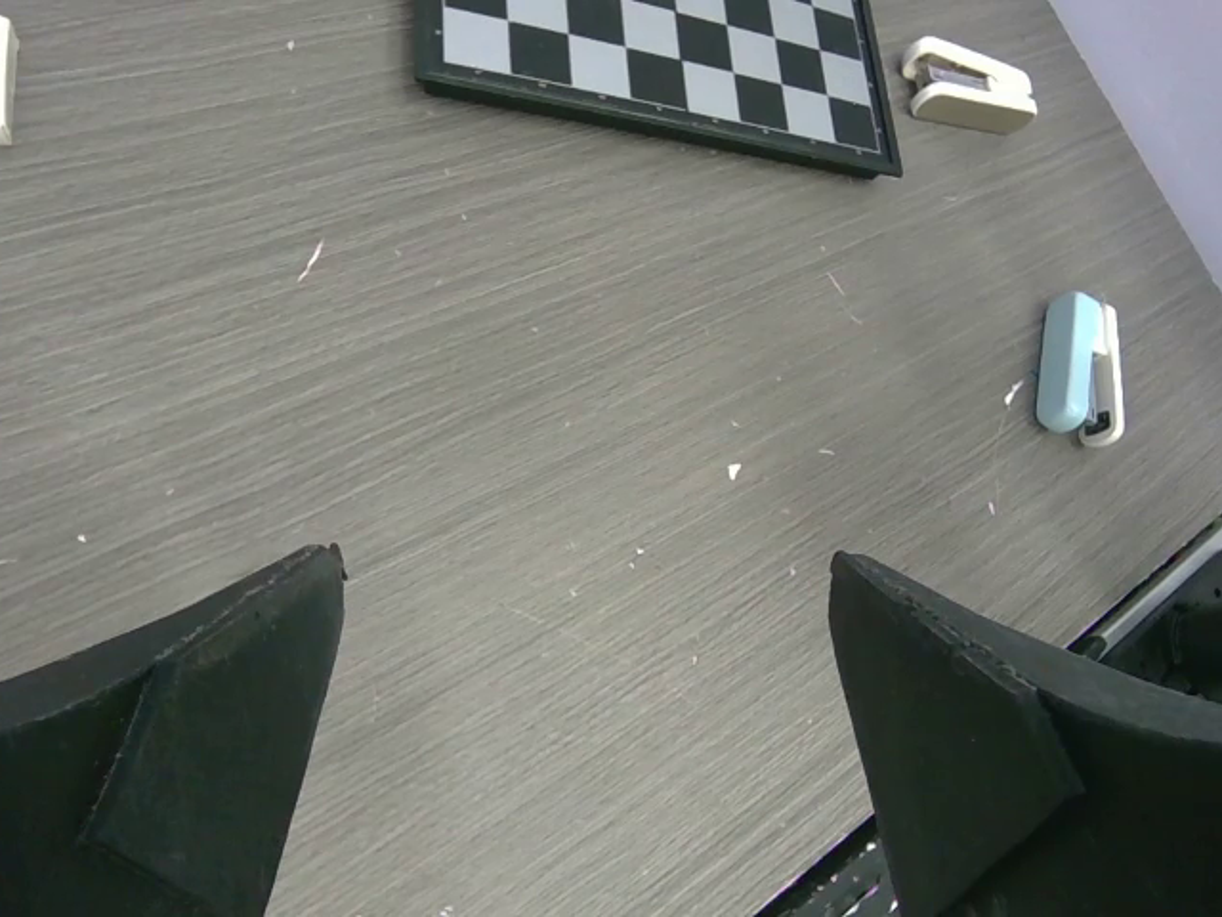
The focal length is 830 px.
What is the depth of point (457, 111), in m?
0.45
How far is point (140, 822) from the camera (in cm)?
8.3
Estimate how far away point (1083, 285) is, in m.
0.61
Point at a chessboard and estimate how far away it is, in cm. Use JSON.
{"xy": [736, 75], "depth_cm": 50.5}
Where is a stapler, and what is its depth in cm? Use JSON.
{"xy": [970, 96], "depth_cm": 57.6}
